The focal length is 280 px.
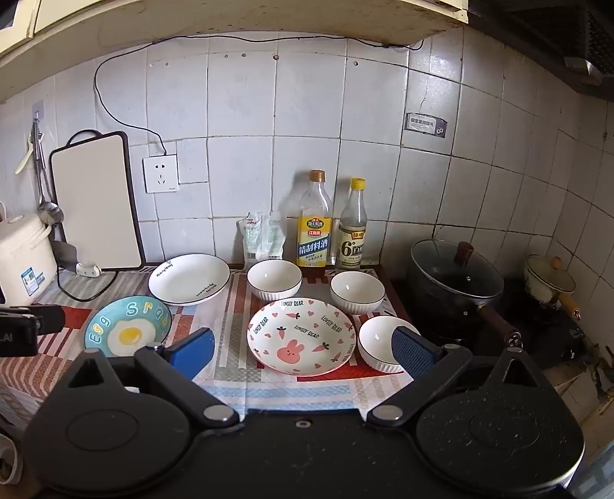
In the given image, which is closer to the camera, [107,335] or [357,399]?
[357,399]

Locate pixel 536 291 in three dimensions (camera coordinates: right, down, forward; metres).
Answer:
(0.707, 0.077, 0.643)

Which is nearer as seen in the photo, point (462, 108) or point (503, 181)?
point (462, 108)

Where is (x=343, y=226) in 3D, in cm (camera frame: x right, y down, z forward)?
(9.8, -9.3, 65.9)

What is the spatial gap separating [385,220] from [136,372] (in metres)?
0.71

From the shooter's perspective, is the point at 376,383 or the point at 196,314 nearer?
the point at 376,383

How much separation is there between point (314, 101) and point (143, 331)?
1.985ft

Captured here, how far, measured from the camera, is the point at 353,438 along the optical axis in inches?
1.97

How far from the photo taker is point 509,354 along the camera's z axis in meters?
0.07

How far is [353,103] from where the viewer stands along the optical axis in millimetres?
558

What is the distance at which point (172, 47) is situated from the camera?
0.44 meters

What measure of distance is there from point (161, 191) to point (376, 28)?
0.60m

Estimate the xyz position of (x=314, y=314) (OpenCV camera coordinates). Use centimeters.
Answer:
(2.6, 9.8, 57.7)

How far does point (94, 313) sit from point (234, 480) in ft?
2.25

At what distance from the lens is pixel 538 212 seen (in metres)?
0.73

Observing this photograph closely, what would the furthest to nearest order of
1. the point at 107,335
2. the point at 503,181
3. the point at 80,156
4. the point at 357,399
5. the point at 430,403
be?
the point at 503,181, the point at 80,156, the point at 107,335, the point at 357,399, the point at 430,403

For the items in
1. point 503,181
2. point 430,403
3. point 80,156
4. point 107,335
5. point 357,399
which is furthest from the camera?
point 503,181

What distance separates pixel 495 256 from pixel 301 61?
32.93 inches

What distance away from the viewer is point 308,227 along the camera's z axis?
2.105ft

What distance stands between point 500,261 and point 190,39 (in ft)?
3.68

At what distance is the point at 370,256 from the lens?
0.78 m

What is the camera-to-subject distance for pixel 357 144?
24.01 inches

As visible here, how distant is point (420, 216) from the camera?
719 mm
